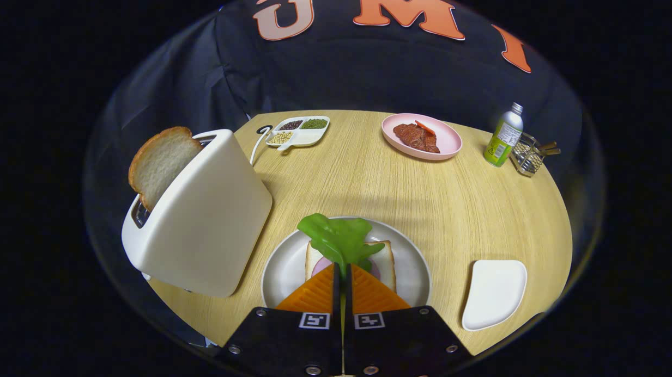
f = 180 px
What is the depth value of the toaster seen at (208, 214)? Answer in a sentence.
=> Relative to the camera, the toaster seen at (208, 214) sits at a depth of 150 millimetres.
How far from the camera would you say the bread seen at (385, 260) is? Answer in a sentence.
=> As far as I can tell, the bread seen at (385, 260) is 199 millimetres from the camera.
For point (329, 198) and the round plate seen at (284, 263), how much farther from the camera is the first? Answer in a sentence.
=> The range offset of point (329, 198) beyond the round plate seen at (284, 263) is 96 millimetres.
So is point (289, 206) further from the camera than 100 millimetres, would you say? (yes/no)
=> yes
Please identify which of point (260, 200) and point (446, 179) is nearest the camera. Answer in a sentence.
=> For point (260, 200) versus point (446, 179), closer to the camera is point (260, 200).
